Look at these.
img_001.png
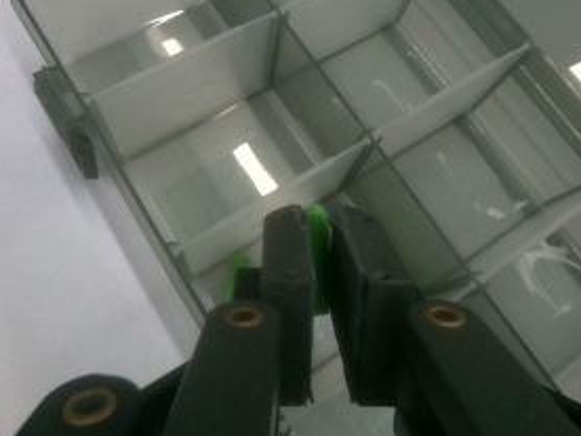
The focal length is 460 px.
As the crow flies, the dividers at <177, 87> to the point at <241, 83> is 0.03 metres.
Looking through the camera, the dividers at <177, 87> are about 0.14 metres away.
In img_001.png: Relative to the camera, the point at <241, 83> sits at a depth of 0.16 metres.
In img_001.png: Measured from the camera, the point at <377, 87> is 0.18 metres away.
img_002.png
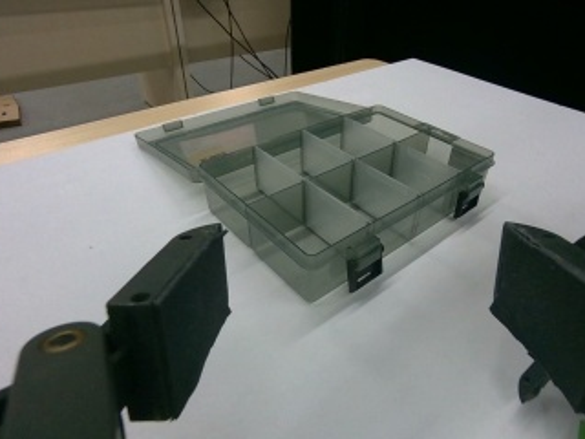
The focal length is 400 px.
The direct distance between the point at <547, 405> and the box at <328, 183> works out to 0.19 metres.
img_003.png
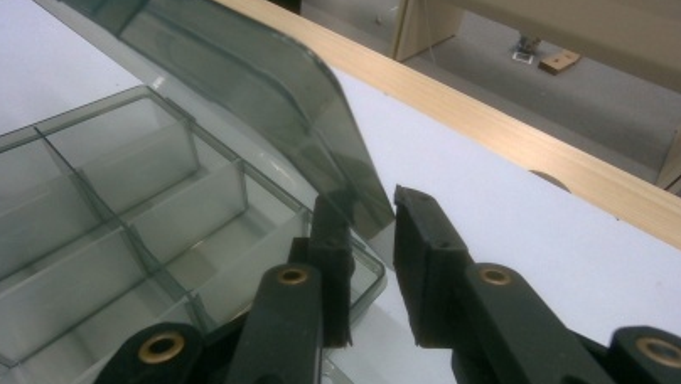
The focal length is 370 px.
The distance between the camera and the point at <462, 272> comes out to 0.07 metres.
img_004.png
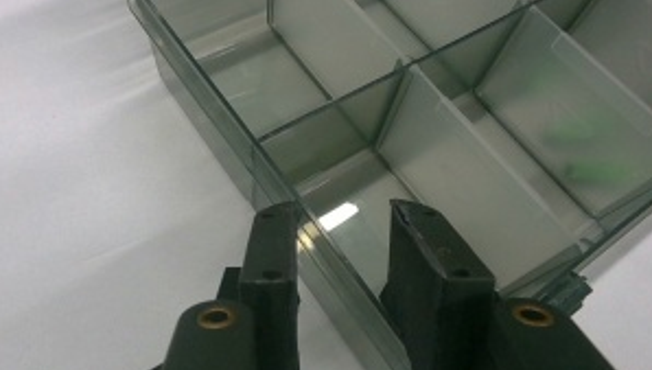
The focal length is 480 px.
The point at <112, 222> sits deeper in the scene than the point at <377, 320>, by 0.06 metres.
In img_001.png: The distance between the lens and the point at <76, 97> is 0.12 metres.
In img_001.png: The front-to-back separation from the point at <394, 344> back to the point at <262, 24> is 0.06 metres.
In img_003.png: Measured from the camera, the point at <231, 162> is 0.19 metres away.
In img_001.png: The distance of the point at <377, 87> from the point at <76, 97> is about 0.11 metres.
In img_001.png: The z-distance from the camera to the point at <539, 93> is 0.15 metres.
